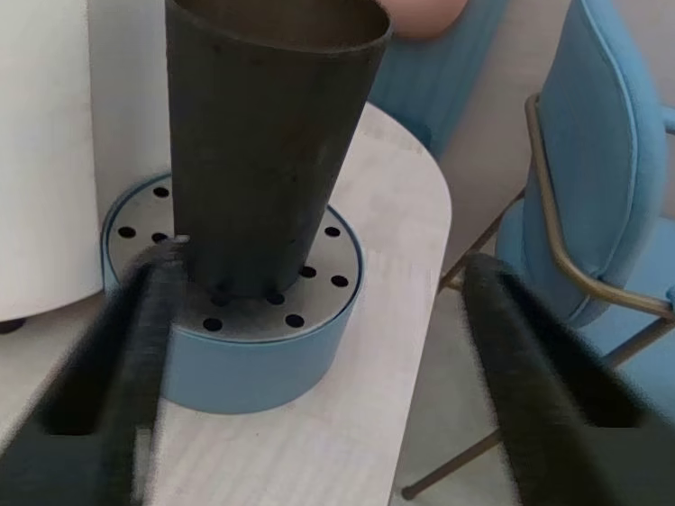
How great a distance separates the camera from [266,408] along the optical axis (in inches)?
10.94

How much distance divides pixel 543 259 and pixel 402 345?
54.0cm

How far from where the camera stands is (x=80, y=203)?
244mm

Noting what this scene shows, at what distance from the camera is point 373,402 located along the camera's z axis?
0.991ft

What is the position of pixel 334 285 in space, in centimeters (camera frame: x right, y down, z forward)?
(-0.2, 1.6, 29.2)

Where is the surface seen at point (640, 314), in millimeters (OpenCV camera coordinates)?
(375, 78, 779)

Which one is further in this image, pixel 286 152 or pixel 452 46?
pixel 452 46

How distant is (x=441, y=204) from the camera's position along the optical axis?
467mm

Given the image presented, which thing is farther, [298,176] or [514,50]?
[514,50]

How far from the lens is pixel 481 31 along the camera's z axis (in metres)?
1.13

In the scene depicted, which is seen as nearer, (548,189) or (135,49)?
(135,49)

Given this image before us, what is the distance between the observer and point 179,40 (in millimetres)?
191

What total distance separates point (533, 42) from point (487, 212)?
0.38m

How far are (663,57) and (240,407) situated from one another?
113.1 centimetres

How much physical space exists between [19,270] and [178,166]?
89 millimetres

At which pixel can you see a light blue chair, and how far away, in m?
(599, 194), 0.697 m

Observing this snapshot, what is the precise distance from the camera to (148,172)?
0.29m

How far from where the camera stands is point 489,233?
1313mm
